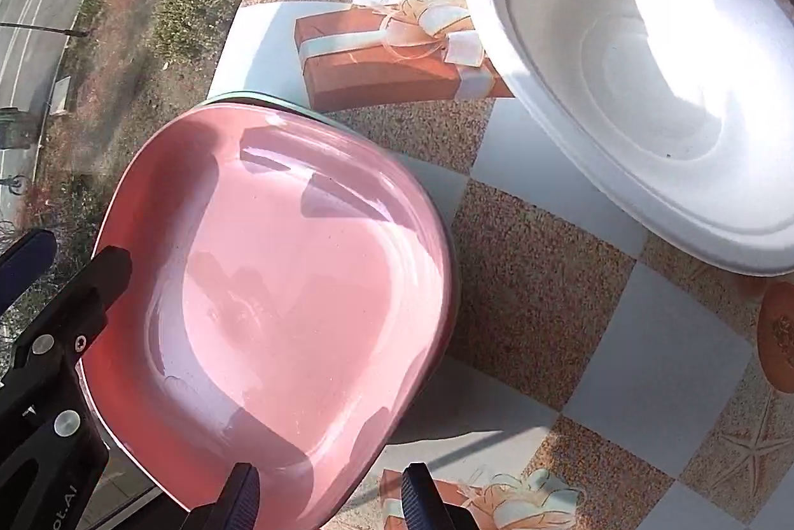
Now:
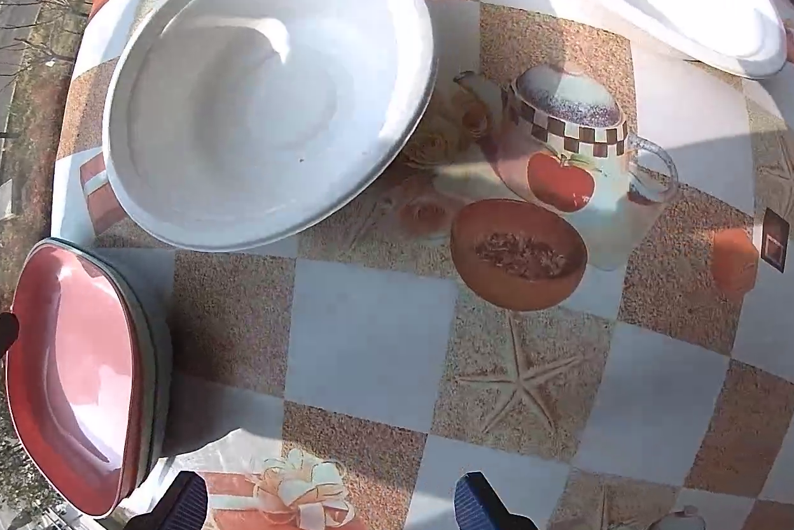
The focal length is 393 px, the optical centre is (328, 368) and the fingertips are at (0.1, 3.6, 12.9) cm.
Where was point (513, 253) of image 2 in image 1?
[790, 338]
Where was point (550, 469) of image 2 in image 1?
[734, 527]
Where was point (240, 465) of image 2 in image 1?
[458, 474]
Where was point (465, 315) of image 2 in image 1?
[748, 379]
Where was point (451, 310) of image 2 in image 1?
[741, 372]
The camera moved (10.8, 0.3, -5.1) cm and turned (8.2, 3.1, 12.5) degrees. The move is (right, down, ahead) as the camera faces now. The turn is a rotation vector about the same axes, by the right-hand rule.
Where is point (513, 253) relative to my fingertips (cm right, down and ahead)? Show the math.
In image 1: (790, 338)
Lens distortion: too large to triangulate
Depth ~ 13.4 cm
Right of the camera ~ 7.1 cm
Down from the camera ~ -4.4 cm
Offset = (right, down, depth) - fingertips = (7.1, -4.4, 13.4) - (0.1, 3.6, 12.9) = (7.0, -8.0, 0.5) cm
Is that point where the fingertips would close? no
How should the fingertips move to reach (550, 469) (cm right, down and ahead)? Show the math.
In image 1: (734, 527)
Lens distortion: too large to triangulate
Depth ~ 14.9 cm
Right of the camera ~ 9.8 cm
Down from the camera ~ 4.4 cm
Offset = (right, down, depth) - fingertips = (9.8, 4.4, 14.9) - (0.1, 3.6, 12.9) = (9.7, 0.8, 2.0) cm
Is that point where the fingertips would close? no
